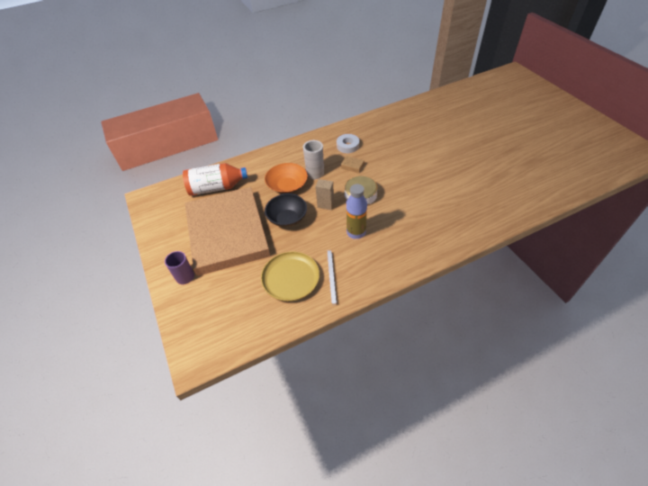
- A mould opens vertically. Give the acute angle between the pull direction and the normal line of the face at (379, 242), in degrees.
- 0°.
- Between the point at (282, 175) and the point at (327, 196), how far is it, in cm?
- 18.6 cm.
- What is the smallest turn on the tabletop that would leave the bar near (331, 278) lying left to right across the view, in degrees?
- 86°.
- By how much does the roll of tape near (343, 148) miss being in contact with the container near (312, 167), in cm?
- 9.2 cm.
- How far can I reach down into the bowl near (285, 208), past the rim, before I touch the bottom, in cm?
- 3.3 cm.
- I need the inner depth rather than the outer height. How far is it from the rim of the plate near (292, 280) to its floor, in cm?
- 1.3 cm.
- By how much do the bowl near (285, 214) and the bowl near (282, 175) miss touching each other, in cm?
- 1.9 cm.
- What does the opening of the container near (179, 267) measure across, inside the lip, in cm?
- 4.1 cm.
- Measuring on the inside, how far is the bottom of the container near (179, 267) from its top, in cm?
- 6.4 cm.
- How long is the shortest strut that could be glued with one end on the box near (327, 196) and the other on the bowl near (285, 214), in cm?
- 3.1 cm.
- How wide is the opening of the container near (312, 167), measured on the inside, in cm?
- 4.4 cm.
